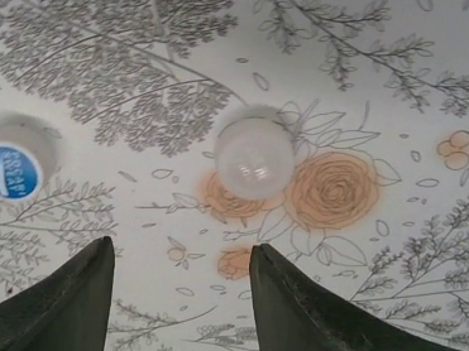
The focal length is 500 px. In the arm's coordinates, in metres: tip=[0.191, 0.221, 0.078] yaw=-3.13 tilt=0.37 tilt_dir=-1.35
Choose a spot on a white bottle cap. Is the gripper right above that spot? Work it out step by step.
White bottle cap: pixel (19, 157)
Where the gripper would land: (195, 153)
Gap right in the picture: about -0.069 m
Gap up in the picture: about 0.004 m
Picture right, in the arm's axes = (cos(yaw), sin(yaw)) = (cos(-3.13), sin(-3.13)) = (-1.000, -0.012)
Picture up, in the arm's axes = (-sin(yaw), cos(yaw)) = (0.012, -1.000)
Move = gap right * picture right + gap up * picture up = -0.069 * (-1.000, -0.012) + 0.004 * (0.012, -1.000) = (0.069, -0.003) m
New position = tip + move = (0.191, 0.221) + (0.069, -0.003) = (0.260, 0.218) m
Length of the move = sqrt(0.069^2 + (-0.003)^2) = 0.069 m
Lined up (within 0.02 m)? 0.069 >= 0.02, so no
